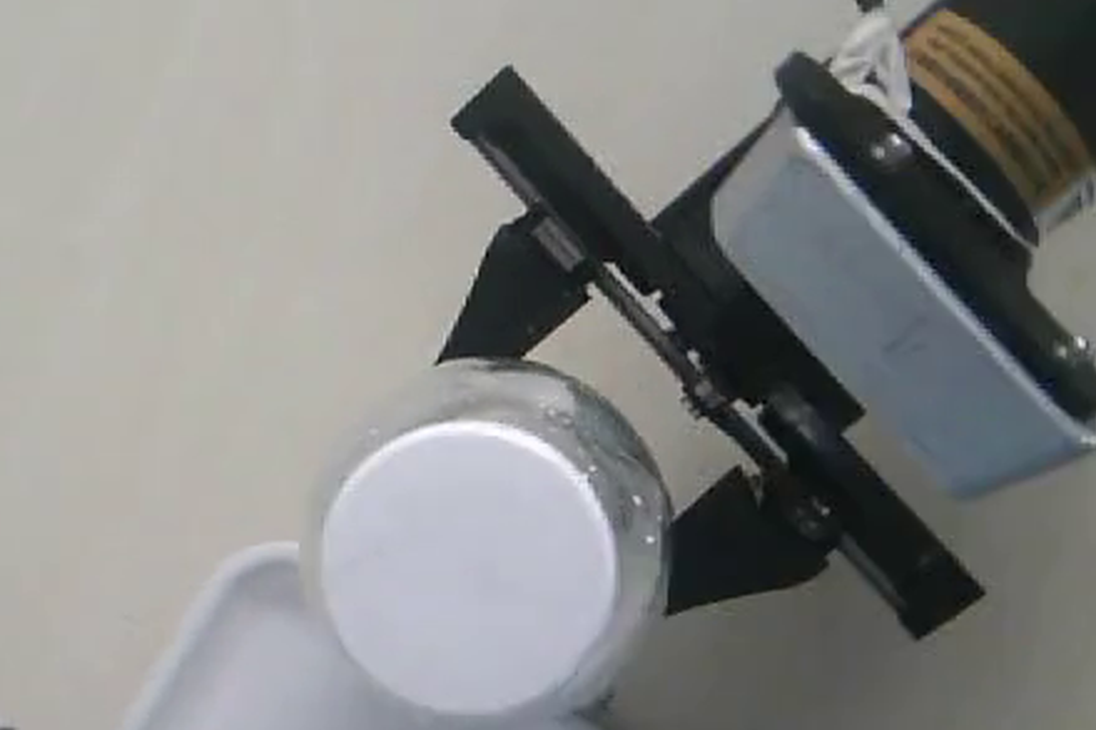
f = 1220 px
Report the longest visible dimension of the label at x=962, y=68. 4.9 cm
